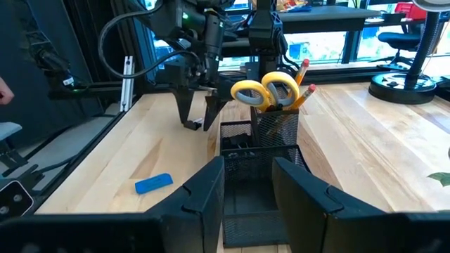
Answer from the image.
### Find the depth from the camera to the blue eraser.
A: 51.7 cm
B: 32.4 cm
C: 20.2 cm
B

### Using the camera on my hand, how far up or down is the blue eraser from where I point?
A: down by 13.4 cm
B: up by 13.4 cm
A

